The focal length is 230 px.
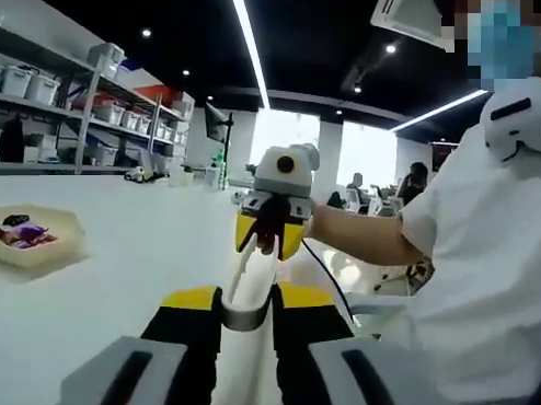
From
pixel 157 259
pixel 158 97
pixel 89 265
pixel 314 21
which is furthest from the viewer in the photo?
pixel 158 97

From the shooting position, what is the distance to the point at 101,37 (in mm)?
1921

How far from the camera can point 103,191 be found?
69.9 cm

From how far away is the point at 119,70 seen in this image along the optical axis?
6.787 feet

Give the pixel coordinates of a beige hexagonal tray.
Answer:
(44, 253)

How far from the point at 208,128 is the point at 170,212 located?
1571mm

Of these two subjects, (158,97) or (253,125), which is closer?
(158,97)

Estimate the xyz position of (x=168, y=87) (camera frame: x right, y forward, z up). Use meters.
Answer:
(-2.056, 3.952, 2.345)

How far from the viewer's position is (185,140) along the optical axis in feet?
14.808

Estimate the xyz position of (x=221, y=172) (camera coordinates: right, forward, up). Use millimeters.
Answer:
(-292, 1358, 180)

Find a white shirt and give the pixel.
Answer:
[503,250]

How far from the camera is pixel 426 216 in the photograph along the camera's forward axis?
324mm

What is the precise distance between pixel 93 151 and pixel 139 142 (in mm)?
1219

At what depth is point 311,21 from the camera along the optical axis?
2.217 metres

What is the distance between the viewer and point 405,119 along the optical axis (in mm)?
4526

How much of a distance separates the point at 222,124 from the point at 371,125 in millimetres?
4672

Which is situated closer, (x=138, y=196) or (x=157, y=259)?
(x=157, y=259)

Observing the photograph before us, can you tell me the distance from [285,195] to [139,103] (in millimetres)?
3689

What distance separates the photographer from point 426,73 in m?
2.686
